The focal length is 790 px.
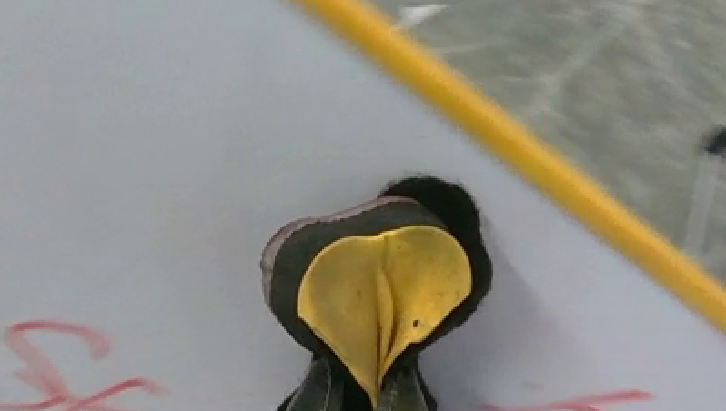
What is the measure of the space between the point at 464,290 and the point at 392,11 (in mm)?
353

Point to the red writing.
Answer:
(50, 377)

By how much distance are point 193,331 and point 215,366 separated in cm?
1.0

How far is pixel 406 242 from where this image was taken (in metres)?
0.14

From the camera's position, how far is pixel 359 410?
118mm

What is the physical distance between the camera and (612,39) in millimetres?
464

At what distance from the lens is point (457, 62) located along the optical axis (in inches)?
17.99

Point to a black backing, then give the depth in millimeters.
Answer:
(384, 217), 138 millimeters

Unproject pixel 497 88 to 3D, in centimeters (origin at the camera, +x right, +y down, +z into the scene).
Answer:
(7.7, -6.5, 45.1)

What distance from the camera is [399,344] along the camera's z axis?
137mm

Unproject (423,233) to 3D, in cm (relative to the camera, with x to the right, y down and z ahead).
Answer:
(1.1, 0.5, 13.7)

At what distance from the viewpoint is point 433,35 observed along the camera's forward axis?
46.4cm

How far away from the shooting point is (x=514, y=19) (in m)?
0.47

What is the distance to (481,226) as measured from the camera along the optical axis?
0.15 m

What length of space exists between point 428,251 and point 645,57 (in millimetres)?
369
